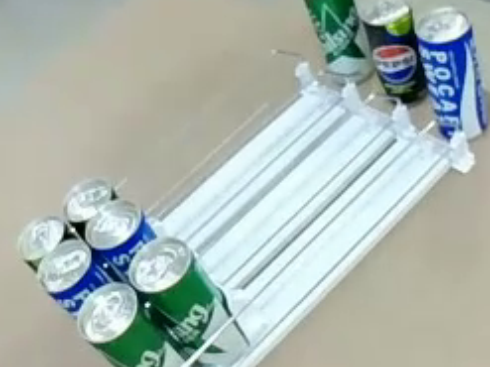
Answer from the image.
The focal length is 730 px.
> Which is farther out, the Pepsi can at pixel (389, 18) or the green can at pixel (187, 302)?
The Pepsi can sits farther back.
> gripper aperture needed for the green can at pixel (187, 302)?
Approximately 49 millimeters.
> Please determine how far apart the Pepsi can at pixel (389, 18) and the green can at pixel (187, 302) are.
approx 343 millimeters
